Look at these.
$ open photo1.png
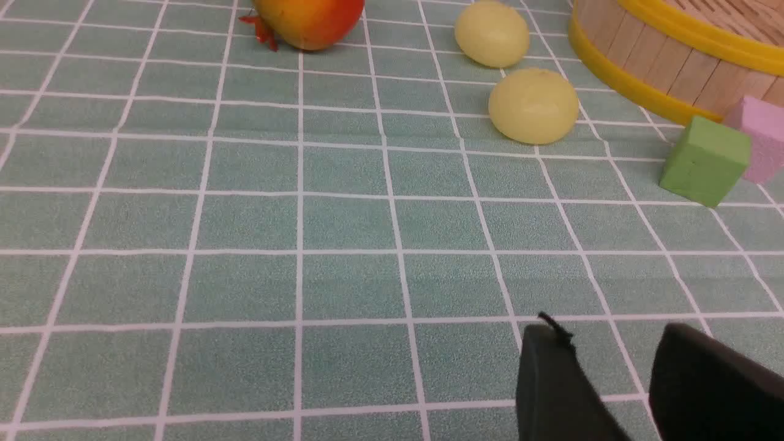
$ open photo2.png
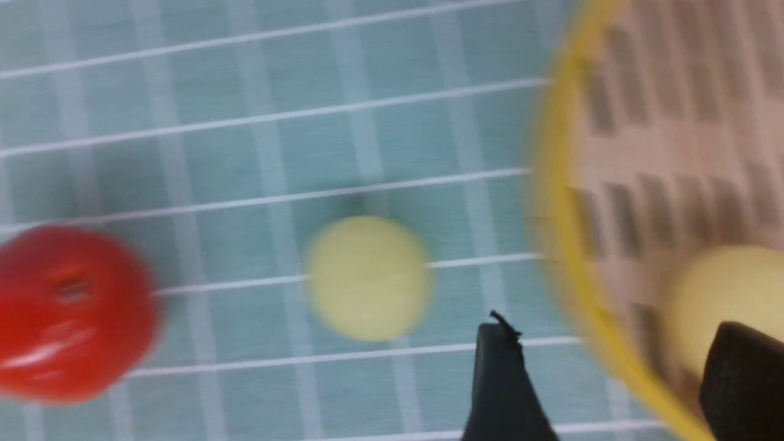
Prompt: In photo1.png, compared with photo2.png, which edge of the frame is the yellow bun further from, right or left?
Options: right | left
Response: left

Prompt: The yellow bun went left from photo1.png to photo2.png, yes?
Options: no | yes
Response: yes

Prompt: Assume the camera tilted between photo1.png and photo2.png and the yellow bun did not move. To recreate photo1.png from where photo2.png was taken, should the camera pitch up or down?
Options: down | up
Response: down

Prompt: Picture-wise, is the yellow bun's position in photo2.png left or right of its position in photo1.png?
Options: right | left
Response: left

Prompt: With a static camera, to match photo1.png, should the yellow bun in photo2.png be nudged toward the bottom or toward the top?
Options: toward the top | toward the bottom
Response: toward the top

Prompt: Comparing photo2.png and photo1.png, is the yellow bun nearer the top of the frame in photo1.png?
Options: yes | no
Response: yes

